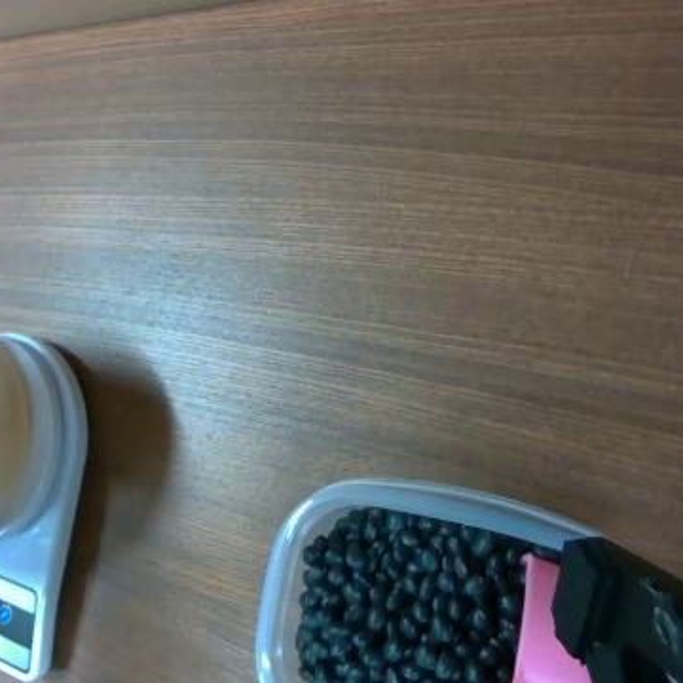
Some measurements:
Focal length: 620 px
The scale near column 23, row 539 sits 361 mm from the gripper's fingertips.
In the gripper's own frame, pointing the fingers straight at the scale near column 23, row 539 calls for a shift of 167 mm left and 214 mm down.
